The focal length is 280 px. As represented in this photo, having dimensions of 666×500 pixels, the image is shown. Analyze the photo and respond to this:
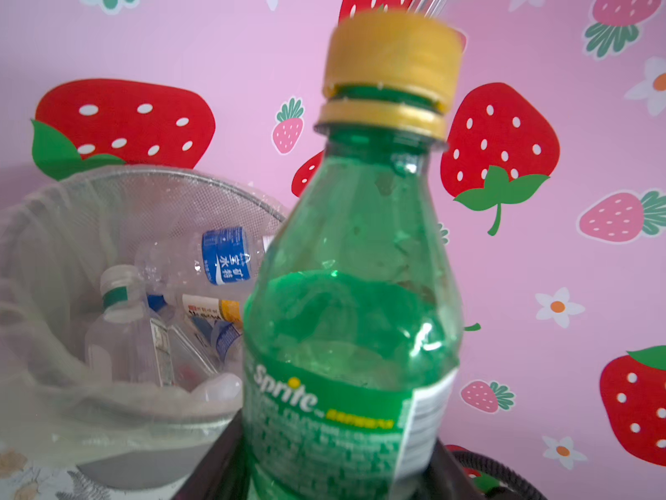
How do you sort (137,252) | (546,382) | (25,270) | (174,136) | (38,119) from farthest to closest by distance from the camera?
(546,382) → (174,136) → (137,252) → (38,119) → (25,270)

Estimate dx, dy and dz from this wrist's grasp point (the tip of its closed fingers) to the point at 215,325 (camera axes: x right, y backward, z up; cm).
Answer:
(-16.0, -28.9, -4.3)

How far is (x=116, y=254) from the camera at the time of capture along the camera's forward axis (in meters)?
0.305

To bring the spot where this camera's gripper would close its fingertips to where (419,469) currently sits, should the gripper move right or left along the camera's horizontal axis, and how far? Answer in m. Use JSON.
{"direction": "right", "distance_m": 0.023}

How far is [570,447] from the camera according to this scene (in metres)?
0.483

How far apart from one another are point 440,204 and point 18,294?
55.1 centimetres

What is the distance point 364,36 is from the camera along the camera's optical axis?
0.214ft

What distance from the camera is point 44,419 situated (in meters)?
0.133

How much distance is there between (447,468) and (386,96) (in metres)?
0.083

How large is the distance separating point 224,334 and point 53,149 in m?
0.256

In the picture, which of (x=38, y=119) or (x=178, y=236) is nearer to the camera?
(x=38, y=119)

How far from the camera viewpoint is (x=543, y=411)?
497 millimetres

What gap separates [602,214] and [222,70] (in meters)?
0.548

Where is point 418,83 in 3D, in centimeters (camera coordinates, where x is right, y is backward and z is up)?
(1.9, -6.4, 3.4)

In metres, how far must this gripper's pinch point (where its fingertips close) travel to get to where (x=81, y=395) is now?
0.141

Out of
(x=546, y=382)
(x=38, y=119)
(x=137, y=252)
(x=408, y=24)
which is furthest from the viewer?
(x=546, y=382)

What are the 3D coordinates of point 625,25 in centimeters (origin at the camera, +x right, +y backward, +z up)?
(36.8, -37.1, 26.3)

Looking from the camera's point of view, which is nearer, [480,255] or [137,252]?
[137,252]

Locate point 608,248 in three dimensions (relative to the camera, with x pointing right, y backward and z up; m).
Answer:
(0.400, -0.412, 0.001)

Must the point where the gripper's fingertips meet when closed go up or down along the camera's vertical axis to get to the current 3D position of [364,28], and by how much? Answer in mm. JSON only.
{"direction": "up", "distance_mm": 101}

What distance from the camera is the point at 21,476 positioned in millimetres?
287

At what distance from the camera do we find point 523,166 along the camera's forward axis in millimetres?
454

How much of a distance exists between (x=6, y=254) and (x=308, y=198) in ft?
0.740

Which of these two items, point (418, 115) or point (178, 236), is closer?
point (418, 115)

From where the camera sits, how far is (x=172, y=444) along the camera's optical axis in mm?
156

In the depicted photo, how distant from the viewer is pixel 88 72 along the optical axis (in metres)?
0.262

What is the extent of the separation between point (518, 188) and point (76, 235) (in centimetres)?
57.6
